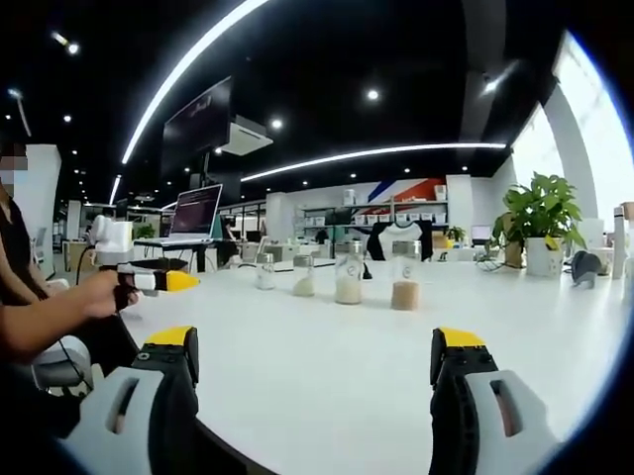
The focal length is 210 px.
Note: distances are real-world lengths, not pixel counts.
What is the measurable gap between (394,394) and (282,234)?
5.592 meters

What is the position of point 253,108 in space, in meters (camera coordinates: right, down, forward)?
(-0.989, -2.068, 2.785)

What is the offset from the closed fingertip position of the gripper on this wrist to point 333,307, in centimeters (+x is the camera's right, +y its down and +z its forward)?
(2.2, 7.3, 24.0)

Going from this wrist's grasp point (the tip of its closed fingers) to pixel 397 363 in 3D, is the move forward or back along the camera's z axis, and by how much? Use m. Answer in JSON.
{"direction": "forward", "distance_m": 0.042}

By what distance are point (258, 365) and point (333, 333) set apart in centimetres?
11.6

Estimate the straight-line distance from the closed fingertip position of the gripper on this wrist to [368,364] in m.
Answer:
0.095

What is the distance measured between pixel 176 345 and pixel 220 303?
0.318 m

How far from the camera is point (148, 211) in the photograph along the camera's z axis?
15.277 ft

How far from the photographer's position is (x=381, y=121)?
311.1 centimetres

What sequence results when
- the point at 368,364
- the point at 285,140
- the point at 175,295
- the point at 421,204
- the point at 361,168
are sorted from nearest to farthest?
the point at 368,364 → the point at 175,295 → the point at 285,140 → the point at 421,204 → the point at 361,168

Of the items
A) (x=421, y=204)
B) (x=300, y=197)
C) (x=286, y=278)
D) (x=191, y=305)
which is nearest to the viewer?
(x=191, y=305)

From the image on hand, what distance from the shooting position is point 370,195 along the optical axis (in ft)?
17.586

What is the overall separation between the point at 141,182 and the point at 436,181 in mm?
8381

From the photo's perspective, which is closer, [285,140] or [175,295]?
[175,295]

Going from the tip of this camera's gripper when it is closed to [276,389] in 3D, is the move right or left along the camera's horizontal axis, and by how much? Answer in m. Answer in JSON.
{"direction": "left", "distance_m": 0.043}

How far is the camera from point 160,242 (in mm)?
563

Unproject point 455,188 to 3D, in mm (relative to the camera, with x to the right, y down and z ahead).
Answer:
(3425, -1193, 4176)

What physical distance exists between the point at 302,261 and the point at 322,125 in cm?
361.0

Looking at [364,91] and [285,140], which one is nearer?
[364,91]

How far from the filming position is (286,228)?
18.789 ft

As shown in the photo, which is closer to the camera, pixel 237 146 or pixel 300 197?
pixel 237 146

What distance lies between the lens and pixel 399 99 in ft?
8.045

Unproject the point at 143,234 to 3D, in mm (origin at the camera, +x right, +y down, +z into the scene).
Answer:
(-2516, -47, 2301)

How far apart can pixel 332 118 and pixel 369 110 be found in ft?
2.154

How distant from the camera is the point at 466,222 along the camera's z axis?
3.967m

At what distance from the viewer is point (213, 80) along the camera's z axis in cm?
195.8

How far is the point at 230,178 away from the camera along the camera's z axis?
203.6 cm
